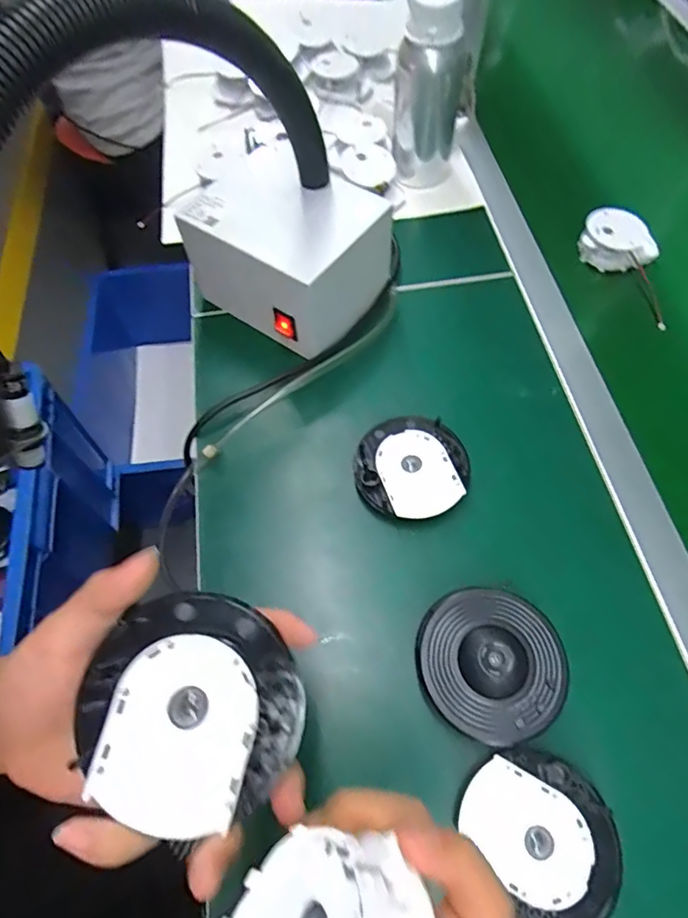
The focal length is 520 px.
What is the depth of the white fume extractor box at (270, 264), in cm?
49.3
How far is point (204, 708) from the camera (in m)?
0.216
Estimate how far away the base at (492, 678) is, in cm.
35.1
